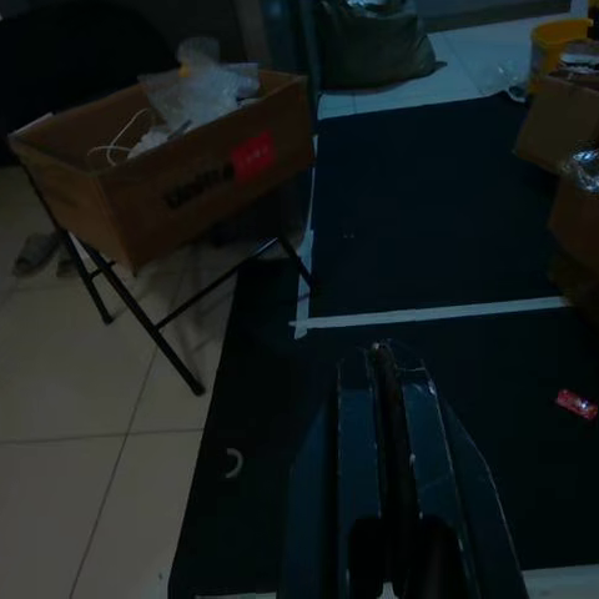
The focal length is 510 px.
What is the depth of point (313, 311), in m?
1.253
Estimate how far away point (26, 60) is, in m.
0.946
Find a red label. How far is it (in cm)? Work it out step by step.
Position in the image: (253, 156)
Edges: (246, 143), (260, 172)
Size in the image = √((260 - 246)² + (172 - 143)²) = 32 px
True size ≈ 5.8 cm
Distance from the camera = focal length × true size / size in the image = 510 × 5.8 / 32 = 92.4 cm
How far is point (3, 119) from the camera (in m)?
0.925
